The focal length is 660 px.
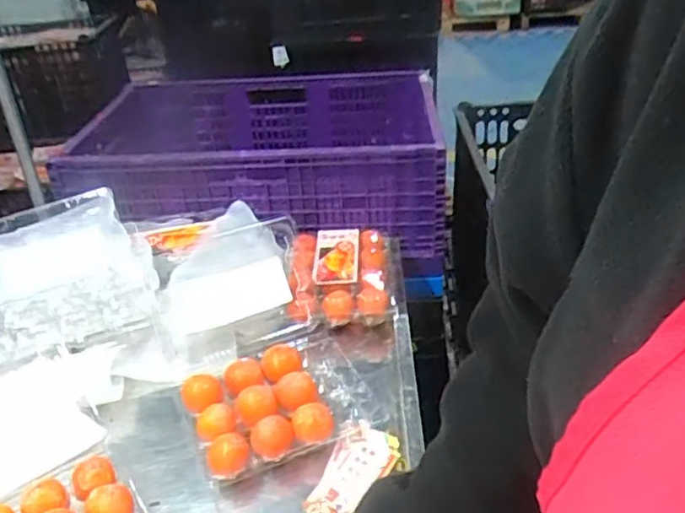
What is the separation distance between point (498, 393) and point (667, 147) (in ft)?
0.696

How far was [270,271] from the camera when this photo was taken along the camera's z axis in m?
0.834

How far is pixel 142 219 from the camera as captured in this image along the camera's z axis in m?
0.991

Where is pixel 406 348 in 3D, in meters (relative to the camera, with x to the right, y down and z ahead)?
(0.076, 0.109, 0.787)

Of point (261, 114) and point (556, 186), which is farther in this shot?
point (261, 114)

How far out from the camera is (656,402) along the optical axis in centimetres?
18.5

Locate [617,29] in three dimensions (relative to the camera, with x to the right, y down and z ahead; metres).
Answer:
(0.103, -0.085, 0.246)

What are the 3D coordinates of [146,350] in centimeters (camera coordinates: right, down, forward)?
(-23.7, 11.4, 79.7)

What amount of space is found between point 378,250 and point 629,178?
0.709 m

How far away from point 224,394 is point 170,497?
11.8cm

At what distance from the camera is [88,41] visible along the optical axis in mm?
1642

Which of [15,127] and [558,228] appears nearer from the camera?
[558,228]

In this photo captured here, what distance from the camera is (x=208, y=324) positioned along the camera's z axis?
86.7cm

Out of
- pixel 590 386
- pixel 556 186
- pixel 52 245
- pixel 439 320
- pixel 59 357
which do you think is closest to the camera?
pixel 590 386

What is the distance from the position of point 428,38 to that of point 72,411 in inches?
54.34

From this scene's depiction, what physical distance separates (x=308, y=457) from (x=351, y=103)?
828 millimetres

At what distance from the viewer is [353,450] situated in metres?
0.669

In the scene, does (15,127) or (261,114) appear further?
(261,114)

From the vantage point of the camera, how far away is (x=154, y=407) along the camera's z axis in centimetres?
75.7

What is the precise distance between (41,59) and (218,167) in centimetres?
99.3

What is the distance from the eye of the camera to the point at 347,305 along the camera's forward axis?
0.826 m

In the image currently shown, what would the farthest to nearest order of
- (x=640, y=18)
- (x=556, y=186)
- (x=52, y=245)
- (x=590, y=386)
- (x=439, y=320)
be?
(x=439, y=320) > (x=52, y=245) > (x=556, y=186) > (x=640, y=18) > (x=590, y=386)

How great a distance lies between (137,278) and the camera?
0.850 meters
